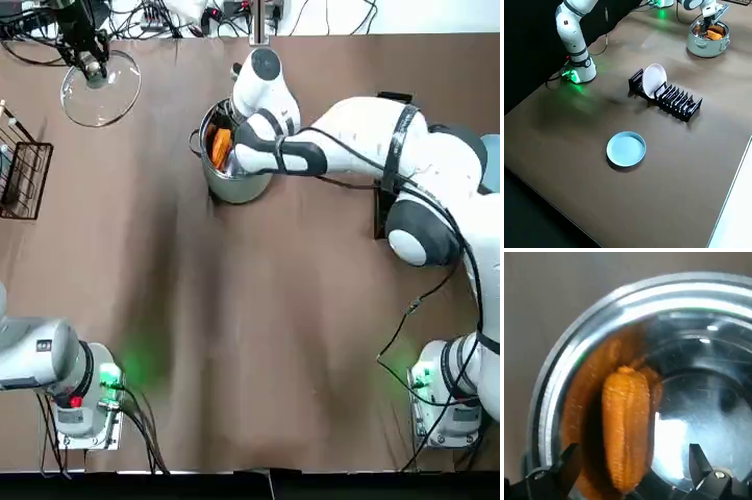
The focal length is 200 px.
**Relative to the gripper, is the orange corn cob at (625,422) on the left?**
Yes.

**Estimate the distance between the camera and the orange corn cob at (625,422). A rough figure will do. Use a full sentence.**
The range from the camera to the orange corn cob at (625,422) is 19 centimeters.

